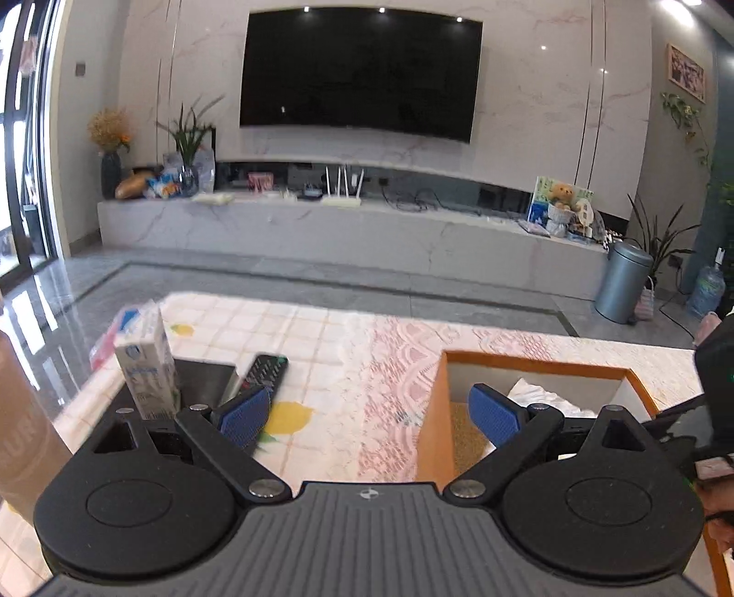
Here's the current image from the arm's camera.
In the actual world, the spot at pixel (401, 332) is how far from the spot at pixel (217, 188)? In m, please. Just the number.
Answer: 1.823
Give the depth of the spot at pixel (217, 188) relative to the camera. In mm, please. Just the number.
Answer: 1856
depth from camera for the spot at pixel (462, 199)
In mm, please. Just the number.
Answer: 1790
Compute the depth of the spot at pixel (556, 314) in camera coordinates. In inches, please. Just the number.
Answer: 59.5
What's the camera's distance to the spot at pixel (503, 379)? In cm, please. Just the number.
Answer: 29.4
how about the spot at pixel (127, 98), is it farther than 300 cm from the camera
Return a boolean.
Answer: false
